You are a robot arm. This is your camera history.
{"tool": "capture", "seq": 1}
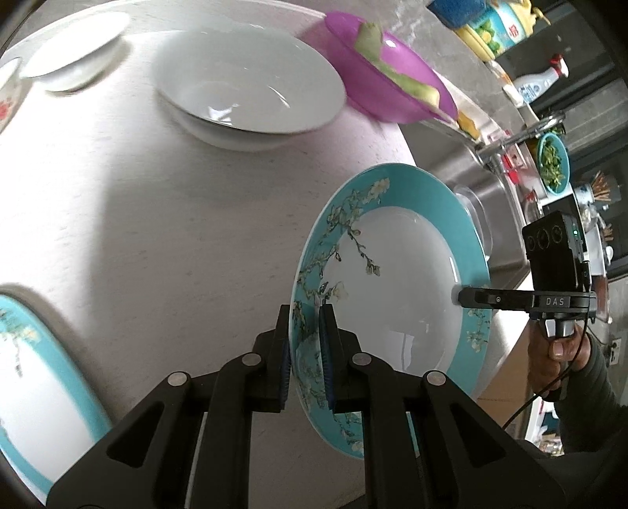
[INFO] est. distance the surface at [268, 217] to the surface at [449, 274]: 169 millimetres
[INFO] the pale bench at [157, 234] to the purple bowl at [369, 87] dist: 303 millimetres
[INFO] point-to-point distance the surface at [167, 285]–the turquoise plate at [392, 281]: 164 millimetres
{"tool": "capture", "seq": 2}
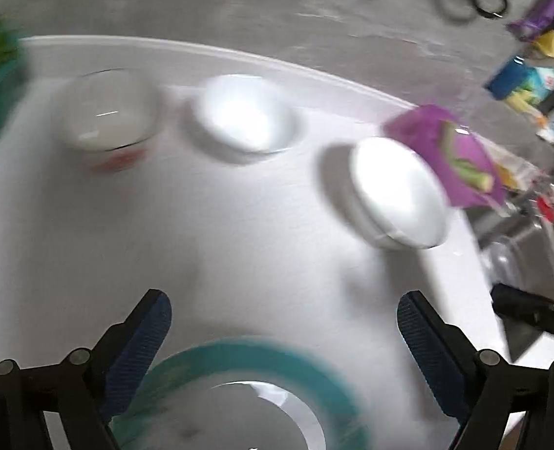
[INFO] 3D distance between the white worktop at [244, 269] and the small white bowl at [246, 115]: 207 millimetres
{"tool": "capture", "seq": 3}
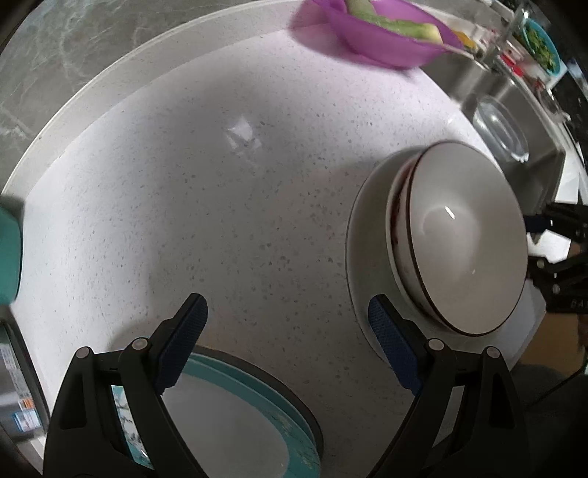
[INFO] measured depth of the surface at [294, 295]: 153 millimetres
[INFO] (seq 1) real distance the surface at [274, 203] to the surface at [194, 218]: 73 millimetres
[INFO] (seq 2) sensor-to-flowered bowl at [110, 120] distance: 291 millimetres
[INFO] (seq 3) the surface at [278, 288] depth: 154 millimetres
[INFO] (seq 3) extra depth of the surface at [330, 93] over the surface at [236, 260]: 41 millimetres
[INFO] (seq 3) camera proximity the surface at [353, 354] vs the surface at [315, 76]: the surface at [353, 354]
